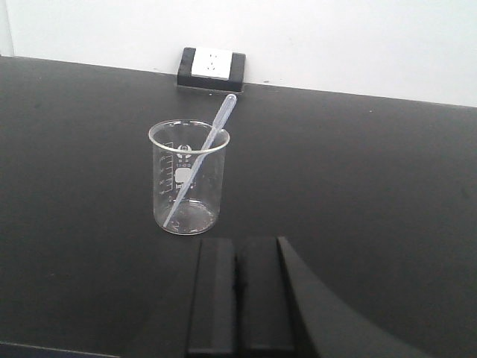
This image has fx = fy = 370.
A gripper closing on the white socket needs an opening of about 0.087 m.
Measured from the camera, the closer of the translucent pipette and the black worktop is the translucent pipette.
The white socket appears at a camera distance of 0.834 m.
